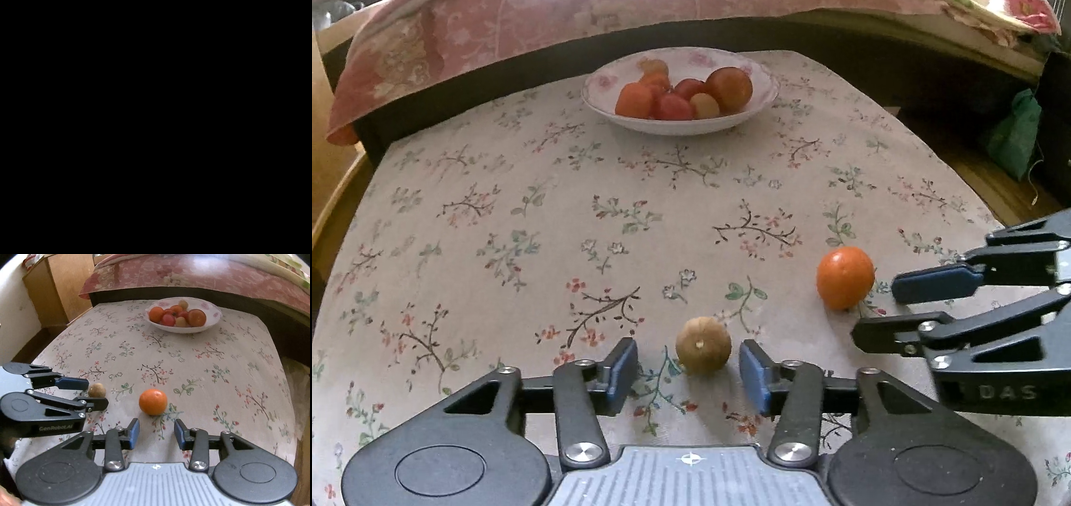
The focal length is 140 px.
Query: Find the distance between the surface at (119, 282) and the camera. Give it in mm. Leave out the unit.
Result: 396
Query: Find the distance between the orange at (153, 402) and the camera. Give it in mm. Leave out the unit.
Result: 162
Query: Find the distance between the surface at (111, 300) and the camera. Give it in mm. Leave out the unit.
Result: 455
